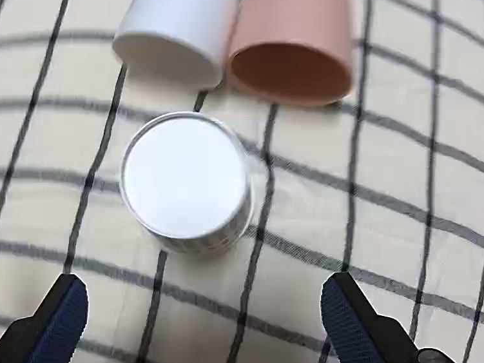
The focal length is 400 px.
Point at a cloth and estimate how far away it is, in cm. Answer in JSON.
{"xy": [2, 118], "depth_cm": 26.0}
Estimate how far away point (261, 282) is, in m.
0.237
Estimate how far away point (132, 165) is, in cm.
15.8
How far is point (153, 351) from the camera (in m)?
0.231
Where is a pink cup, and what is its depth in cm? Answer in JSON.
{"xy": [310, 13], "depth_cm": 18.9}
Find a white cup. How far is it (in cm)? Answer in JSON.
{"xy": [178, 22], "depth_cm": 19.7}
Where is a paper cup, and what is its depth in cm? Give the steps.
Position in the image: (185, 182)
Edges: (119, 183), (249, 183)
Size in pixels = 249 - 119 = 130 px
Real size ≈ 5.2 cm
Depth = focal length × real size / size in pixels = 400 × 5.2 / 130 = 16.0 cm
